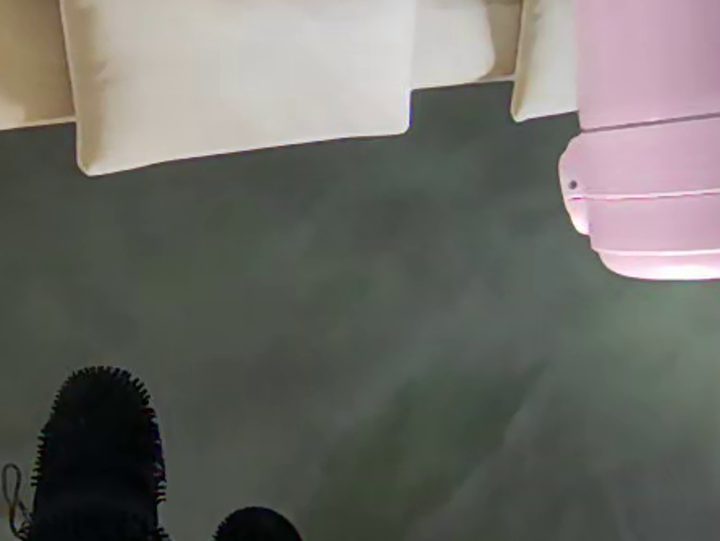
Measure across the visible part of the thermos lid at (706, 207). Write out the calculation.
True size: about 4.7 cm
Endpoints: (696, 119), (715, 278)
Size in pixels = sqrt((715 - 696)^2 + (278 - 119)^2) = 160 px
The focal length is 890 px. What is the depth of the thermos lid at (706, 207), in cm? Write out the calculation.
Depth = focal length * true size / size in pixels = 890 * 4.7 / 160 = 26.1 cm
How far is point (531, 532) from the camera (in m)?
0.935
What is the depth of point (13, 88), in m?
0.609
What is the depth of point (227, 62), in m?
0.693
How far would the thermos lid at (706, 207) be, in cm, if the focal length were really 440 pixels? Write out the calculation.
Depth = focal length * true size / size in pixels = 440 * 4.7 / 160 = 12.9 cm
